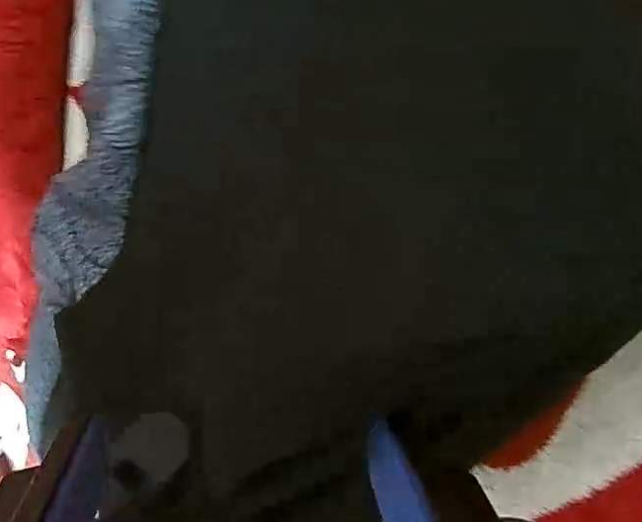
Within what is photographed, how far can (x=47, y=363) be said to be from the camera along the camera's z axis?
0.340 m

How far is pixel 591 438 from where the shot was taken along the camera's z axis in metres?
0.122

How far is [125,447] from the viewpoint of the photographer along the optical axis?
16.6 centimetres

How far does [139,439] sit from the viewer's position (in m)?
0.168

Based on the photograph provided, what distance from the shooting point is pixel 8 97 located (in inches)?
10.36

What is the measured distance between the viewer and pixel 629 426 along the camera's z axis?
11.5 centimetres

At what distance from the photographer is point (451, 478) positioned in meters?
0.092
